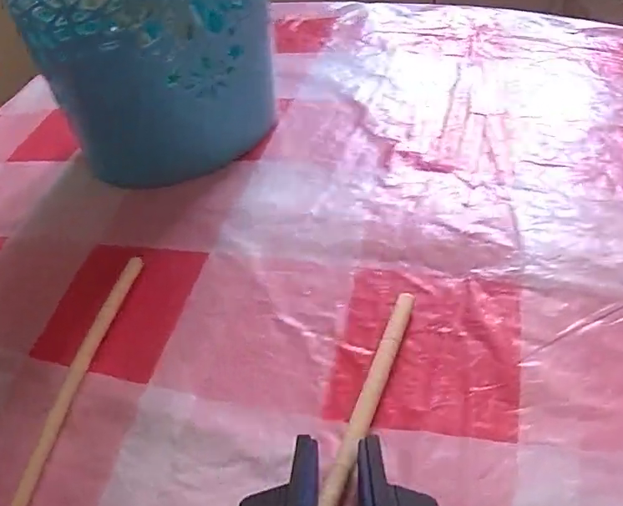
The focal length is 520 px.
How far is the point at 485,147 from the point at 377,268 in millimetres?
86

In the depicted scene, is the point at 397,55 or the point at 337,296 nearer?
the point at 337,296

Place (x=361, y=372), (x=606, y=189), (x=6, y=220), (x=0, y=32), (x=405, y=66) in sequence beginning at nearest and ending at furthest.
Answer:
(x=361, y=372), (x=606, y=189), (x=6, y=220), (x=405, y=66), (x=0, y=32)

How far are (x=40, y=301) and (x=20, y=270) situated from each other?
0.089 feet

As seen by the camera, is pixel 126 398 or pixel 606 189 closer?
pixel 126 398

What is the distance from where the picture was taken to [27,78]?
131.3cm

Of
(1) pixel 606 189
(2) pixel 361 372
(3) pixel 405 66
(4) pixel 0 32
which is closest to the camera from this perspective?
(2) pixel 361 372

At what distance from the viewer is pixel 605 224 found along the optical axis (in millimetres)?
174

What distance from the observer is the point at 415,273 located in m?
0.169

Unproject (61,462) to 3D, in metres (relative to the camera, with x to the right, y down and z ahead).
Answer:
(-0.078, 0.061, 0.135)

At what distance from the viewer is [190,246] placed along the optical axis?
0.194 meters

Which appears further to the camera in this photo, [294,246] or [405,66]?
[405,66]

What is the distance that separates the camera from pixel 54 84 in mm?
191

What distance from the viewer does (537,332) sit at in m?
0.146

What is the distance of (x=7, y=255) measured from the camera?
0.683 feet

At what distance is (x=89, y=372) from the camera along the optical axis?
0.516 feet

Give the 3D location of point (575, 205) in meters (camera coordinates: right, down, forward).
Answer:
(0.103, -0.021, 0.183)

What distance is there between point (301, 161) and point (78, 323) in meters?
0.114

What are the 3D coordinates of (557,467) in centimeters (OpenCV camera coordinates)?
(6.5, 5.5, 11.5)

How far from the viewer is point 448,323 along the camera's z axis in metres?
0.154

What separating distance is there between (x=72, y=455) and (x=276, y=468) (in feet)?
0.213

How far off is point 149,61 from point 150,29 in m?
0.013

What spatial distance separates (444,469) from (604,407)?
0.051m
